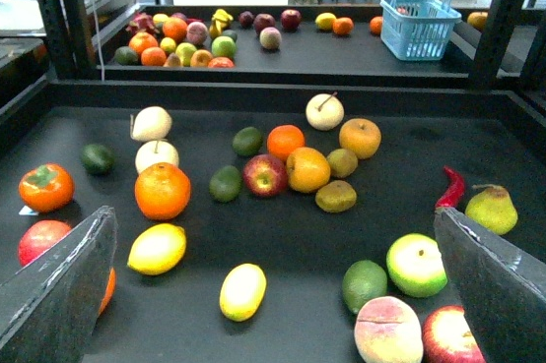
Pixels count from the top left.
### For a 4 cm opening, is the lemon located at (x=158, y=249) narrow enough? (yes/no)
no

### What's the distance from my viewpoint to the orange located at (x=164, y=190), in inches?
26.0 in

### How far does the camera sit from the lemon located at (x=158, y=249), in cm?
57.6 cm

